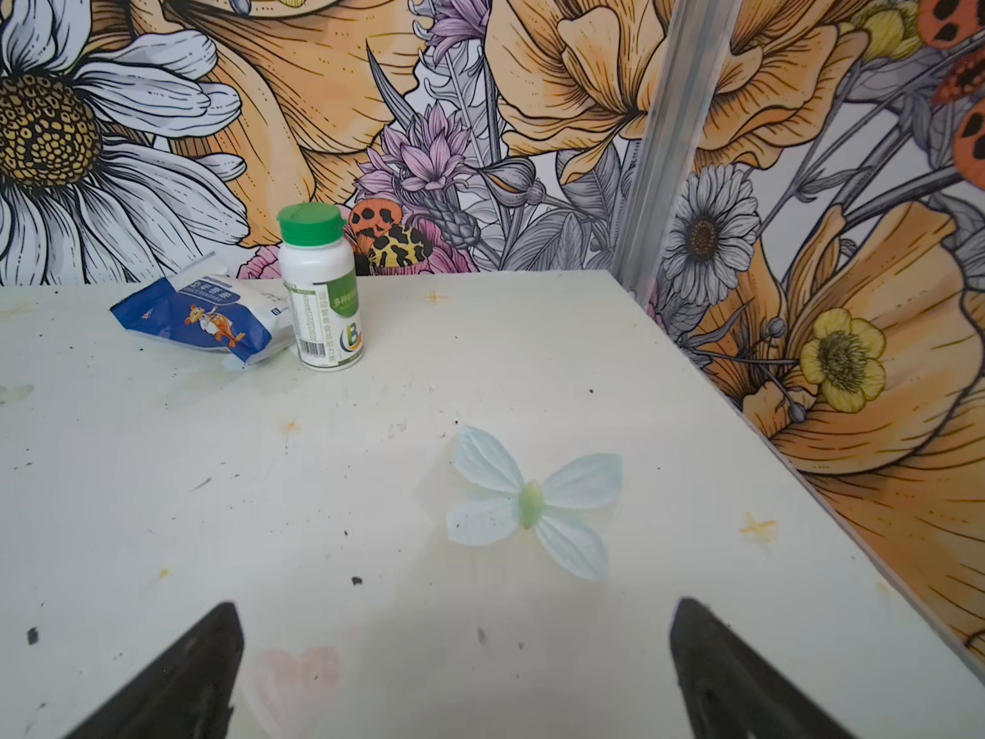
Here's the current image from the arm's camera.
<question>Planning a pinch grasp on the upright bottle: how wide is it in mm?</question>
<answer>about 46 mm</answer>
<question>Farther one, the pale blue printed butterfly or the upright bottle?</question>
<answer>the upright bottle</answer>
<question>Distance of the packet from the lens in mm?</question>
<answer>about 322 mm</answer>
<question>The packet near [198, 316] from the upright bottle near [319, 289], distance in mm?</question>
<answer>about 107 mm</answer>
